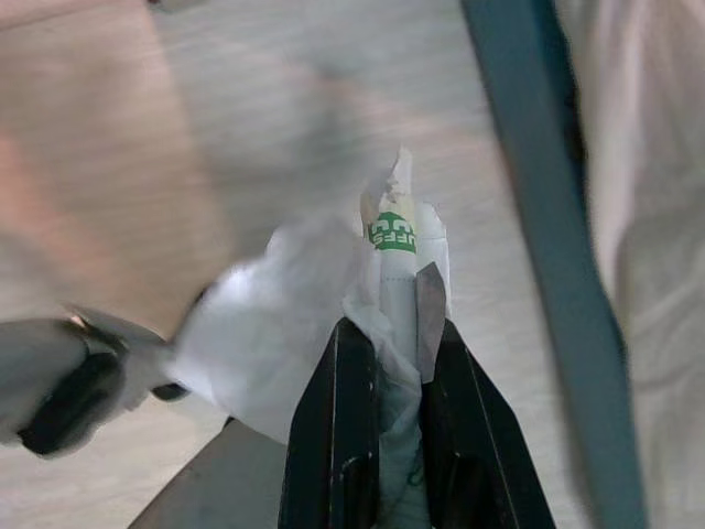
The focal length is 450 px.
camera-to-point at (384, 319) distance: 81 millimeters.
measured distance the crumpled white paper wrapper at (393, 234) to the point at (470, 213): 588 millimeters.
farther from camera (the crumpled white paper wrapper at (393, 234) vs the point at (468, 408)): The crumpled white paper wrapper at (393, 234).
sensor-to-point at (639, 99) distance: 295 millimeters.
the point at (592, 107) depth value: 334 millimeters.
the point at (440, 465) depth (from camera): 68 millimeters.
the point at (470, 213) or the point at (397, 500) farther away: The point at (470, 213).
